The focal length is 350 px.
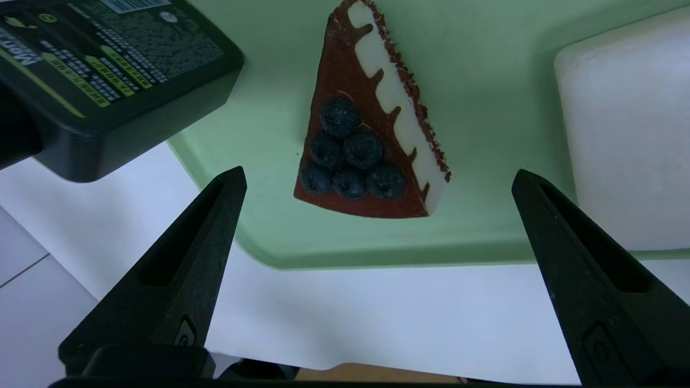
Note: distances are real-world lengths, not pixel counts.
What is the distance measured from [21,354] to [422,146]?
63.1 cm

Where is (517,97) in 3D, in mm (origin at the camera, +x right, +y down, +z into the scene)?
(74, -43, 152)

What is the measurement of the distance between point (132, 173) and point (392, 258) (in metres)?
0.241

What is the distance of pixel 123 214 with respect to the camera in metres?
0.360

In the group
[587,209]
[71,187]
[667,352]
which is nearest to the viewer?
[667,352]

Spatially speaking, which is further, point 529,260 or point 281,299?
point 281,299

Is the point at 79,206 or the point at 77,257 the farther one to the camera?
the point at 77,257

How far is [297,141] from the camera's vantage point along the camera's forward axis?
8.44 inches

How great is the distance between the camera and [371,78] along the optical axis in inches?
5.20

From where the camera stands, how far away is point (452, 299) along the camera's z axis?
0.797 ft

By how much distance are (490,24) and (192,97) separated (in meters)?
0.135

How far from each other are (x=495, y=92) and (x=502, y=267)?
0.355ft

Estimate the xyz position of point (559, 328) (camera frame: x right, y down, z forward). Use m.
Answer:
(0.134, 0.084, 0.219)

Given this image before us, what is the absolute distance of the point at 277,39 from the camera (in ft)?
0.594

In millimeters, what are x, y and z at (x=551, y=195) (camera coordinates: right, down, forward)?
(60, 0, 102)

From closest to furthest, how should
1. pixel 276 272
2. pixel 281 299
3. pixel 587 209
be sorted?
1. pixel 587 209
2. pixel 276 272
3. pixel 281 299

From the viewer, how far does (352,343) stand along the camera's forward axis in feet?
1.077

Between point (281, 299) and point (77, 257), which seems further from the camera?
point (77, 257)

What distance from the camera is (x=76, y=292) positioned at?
0.539 metres

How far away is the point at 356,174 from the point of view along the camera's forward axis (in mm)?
148

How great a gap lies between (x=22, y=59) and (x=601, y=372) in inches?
7.56

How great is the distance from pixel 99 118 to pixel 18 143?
0.026m

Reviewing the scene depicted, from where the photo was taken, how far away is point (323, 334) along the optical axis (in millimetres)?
342
